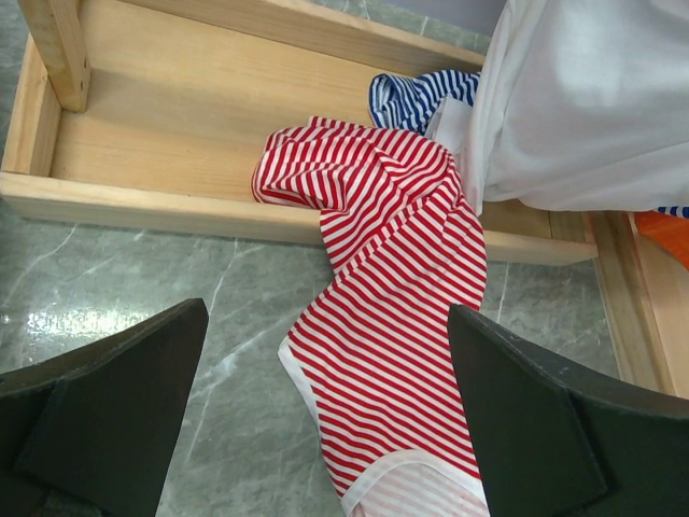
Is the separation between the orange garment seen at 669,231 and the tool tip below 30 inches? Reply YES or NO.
YES
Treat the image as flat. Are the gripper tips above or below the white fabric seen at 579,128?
Below
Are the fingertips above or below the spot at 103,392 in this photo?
Above
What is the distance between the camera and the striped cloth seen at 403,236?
13.9 inches
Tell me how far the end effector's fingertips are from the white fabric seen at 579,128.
9.6 inches
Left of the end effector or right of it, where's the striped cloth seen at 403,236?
Right
